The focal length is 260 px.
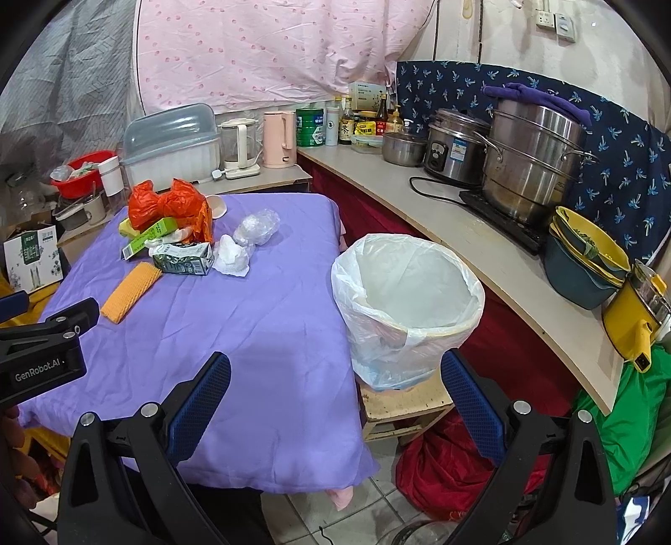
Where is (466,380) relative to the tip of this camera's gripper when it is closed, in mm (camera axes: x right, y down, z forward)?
(47, 0, -46)

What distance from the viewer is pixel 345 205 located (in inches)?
37.07

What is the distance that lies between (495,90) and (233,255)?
71.5 cm

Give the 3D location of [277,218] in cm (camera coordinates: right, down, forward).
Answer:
(-11.9, -12.8, 50.1)

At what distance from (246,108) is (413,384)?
1190 millimetres

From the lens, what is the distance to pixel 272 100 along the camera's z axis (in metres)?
0.940

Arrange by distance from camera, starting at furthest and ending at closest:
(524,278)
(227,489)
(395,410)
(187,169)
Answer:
(187,169), (395,410), (524,278), (227,489)

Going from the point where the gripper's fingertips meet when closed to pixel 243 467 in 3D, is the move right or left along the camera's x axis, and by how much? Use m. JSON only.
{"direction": "left", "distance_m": 0.102}

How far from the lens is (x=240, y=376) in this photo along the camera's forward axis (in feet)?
0.974

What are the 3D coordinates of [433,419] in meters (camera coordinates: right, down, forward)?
(0.273, 0.390, 0.628)

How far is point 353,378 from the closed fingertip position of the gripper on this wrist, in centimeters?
21.5

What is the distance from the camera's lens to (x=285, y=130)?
34.42 inches

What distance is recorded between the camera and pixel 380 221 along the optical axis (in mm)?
769

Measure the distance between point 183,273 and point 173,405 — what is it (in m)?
0.421

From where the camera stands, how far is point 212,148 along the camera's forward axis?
0.776 m

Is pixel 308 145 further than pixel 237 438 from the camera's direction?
Yes

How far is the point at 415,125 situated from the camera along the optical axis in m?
1.154

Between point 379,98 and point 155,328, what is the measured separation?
143.6cm

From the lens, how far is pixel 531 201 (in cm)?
48.0

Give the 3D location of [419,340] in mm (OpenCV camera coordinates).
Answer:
(112, 79, 338)

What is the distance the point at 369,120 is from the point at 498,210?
2.762ft

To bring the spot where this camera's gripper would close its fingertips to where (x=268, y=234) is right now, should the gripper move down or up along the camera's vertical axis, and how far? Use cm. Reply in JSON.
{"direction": "up", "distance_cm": 12.7}

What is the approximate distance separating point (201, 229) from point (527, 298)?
25.01 inches

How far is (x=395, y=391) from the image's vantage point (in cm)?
53.7

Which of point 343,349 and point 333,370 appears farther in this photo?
point 343,349

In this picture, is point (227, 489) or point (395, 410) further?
point (395, 410)

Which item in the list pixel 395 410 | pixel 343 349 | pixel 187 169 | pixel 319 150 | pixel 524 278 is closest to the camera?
pixel 343 349
